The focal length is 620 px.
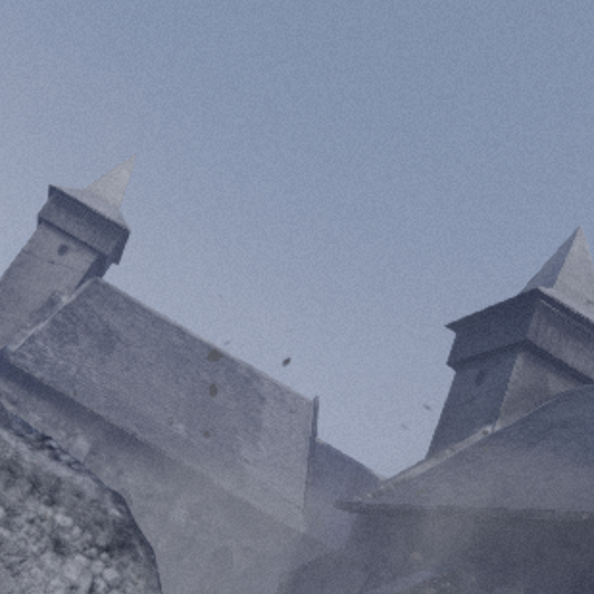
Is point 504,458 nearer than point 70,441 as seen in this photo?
Yes

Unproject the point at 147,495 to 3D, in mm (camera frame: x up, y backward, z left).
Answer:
(-7319, -22908, 5762)

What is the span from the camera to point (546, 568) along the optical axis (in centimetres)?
1088

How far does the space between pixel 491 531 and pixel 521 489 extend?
109 centimetres

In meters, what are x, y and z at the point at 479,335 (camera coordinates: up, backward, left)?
(-1.14, -22.14, -5.71)

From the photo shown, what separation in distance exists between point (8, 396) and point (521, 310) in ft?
58.9

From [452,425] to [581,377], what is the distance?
386cm

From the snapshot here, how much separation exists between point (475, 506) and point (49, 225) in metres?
21.9

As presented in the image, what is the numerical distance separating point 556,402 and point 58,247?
20.2 m

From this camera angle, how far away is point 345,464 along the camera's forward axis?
30.1m

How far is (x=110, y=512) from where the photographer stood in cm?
537

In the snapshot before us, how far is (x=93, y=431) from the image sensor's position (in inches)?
897

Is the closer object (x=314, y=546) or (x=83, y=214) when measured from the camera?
(x=314, y=546)

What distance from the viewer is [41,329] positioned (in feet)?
79.2

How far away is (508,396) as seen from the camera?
1946 cm

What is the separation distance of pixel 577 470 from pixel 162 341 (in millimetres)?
19066

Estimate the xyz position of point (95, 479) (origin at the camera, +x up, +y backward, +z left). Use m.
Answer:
(-1.69, -5.62, 1.91)

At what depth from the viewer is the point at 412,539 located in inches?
571

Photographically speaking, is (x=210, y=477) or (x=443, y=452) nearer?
(x=443, y=452)

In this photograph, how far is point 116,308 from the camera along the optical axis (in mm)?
27912

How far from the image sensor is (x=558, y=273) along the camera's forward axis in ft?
74.0

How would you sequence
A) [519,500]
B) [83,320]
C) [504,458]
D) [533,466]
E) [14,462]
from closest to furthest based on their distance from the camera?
[14,462] < [519,500] < [533,466] < [504,458] < [83,320]

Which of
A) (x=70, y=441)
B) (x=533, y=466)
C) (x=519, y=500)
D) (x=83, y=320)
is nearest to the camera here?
(x=519, y=500)
